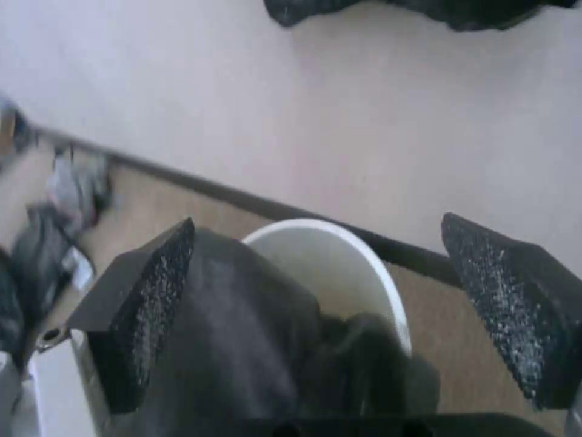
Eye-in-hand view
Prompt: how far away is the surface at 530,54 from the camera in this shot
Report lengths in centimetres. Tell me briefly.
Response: From where the picture was taken, the surface at 530,54 is about 29.7 cm away.

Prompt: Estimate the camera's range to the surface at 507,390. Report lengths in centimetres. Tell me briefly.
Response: From where the picture was taken, the surface at 507,390 is about 44.7 cm away.

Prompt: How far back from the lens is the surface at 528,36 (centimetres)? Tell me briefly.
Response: The range from the camera to the surface at 528,36 is 28.9 cm.

